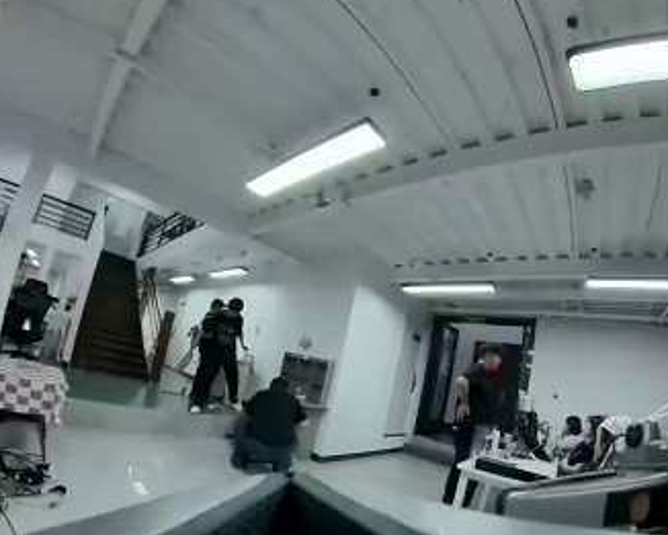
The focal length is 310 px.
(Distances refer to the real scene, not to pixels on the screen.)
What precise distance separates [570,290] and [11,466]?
5837 millimetres

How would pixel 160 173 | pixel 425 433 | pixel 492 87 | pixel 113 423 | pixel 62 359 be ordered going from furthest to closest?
pixel 425 433
pixel 62 359
pixel 160 173
pixel 113 423
pixel 492 87

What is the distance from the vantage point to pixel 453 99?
182.0 centimetres

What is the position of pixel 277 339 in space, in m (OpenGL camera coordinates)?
(-0.830, -1.060, -4.435)

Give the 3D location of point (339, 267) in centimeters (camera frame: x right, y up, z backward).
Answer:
(7.2, 0.4, -428.5)

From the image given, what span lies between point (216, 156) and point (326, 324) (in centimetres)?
244.6

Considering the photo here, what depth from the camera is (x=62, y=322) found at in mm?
3733

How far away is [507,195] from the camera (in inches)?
100.99

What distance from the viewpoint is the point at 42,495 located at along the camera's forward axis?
0.991m

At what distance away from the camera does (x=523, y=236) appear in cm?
308.2

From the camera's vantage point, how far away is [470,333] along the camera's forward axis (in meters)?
5.483

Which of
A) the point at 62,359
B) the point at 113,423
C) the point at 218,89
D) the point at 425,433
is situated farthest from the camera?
the point at 425,433

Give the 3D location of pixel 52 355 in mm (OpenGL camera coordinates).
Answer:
(-4464, -1240, -3562)

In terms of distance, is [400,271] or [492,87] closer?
[492,87]

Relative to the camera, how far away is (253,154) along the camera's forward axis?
8.775 ft

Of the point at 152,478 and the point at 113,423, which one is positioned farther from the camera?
the point at 113,423

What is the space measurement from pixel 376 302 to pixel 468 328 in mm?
2323

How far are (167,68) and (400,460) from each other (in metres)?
5.396

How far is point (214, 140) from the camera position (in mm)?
2520

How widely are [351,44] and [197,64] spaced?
3.200 feet

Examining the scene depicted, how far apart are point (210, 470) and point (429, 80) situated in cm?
343.4

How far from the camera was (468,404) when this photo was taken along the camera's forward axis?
264.8 centimetres

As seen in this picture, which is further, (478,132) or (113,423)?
(113,423)
